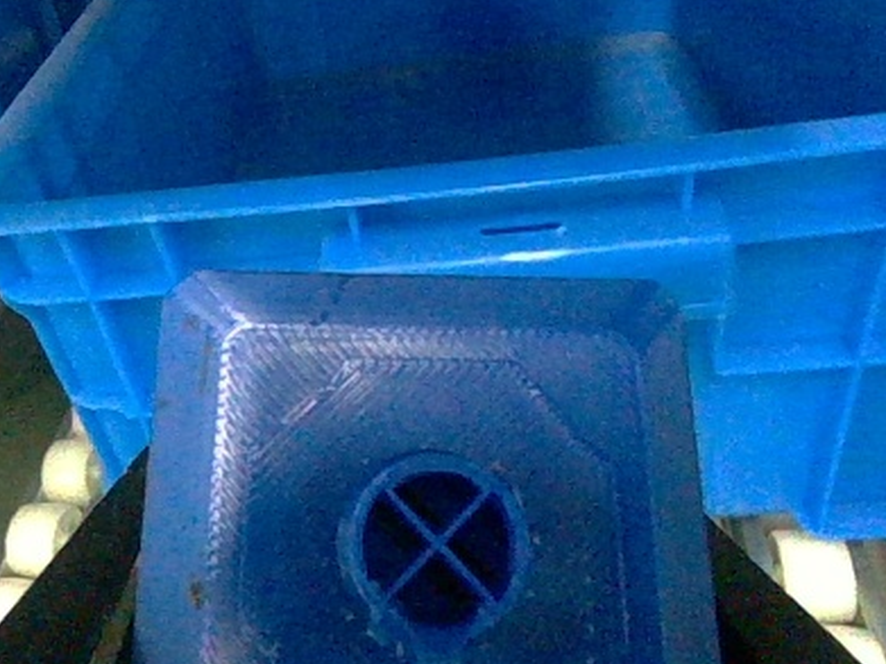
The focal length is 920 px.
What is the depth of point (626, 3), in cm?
62.2
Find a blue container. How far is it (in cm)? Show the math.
Position in the image: (427, 535)
Endpoints: (146, 521), (701, 521)
Span in the image = 701 - 146 = 555 px
Real span ≈ 4.2 cm
Distance from the camera = focal length · real span / span in the image = 920 · 4.2 / 555 = 7.0 cm
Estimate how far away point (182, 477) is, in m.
0.068
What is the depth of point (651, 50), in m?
0.613
